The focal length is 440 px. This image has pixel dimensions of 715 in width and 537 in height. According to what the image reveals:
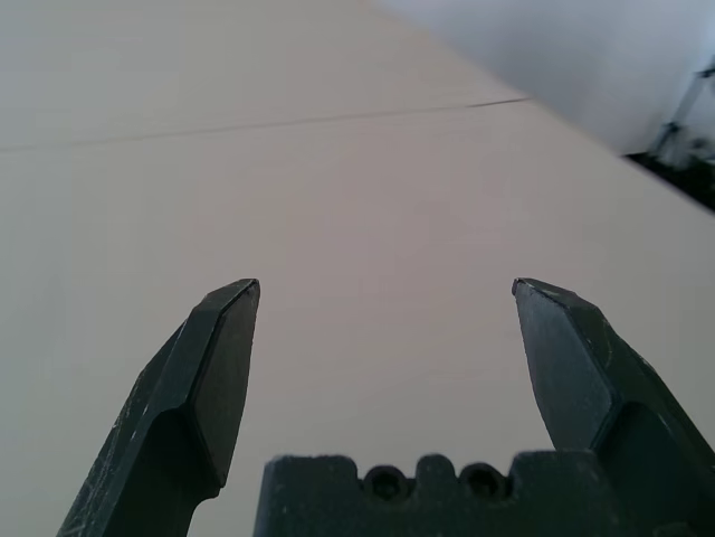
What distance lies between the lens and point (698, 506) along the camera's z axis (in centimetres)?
6.4

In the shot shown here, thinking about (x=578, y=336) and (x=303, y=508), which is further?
(x=578, y=336)

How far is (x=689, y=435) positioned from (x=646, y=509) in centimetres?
1.6

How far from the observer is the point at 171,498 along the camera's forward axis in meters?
0.071

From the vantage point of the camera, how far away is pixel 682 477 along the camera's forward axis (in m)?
0.067

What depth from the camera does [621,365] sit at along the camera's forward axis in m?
0.082

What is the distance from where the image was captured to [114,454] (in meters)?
0.064

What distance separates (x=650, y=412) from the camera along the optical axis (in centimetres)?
7.3

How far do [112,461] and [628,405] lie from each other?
0.084 metres

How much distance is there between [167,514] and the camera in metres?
0.069

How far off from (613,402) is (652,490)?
0.049 feet

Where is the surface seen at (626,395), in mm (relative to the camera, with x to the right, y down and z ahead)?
(48, 22, 76)

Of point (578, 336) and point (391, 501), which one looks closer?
point (391, 501)

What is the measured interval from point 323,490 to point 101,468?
0.107 feet

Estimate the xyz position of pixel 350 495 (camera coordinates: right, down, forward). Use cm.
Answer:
(0.0, 3.0, 5.9)

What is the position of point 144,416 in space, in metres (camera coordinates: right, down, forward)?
(-0.032, 0.023, 0.068)

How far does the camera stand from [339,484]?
6.0 centimetres

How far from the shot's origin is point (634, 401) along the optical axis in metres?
0.075
